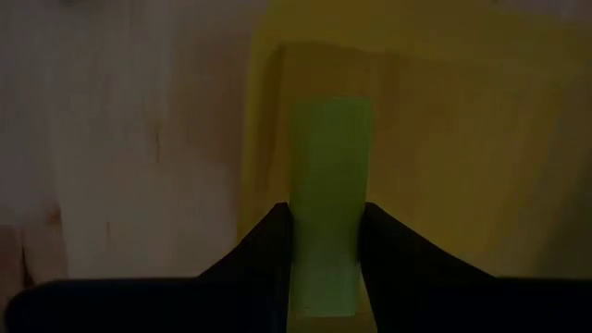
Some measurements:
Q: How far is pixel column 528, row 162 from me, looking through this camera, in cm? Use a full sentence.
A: Pixel column 528, row 162 has a depth from the camera of 17.3 cm.
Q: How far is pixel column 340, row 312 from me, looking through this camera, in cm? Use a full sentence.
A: Pixel column 340, row 312 has a depth from the camera of 10.1 cm.
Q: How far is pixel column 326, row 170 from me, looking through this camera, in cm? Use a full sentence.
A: Pixel column 326, row 170 has a depth from the camera of 9.1 cm.
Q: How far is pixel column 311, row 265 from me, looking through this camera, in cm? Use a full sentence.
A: Pixel column 311, row 265 has a depth from the camera of 9.8 cm.
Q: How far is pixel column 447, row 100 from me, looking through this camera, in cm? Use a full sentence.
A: Pixel column 447, row 100 has a depth from the camera of 15.0 cm.
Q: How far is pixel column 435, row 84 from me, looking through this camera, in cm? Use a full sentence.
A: Pixel column 435, row 84 has a depth from the camera of 14.6 cm.
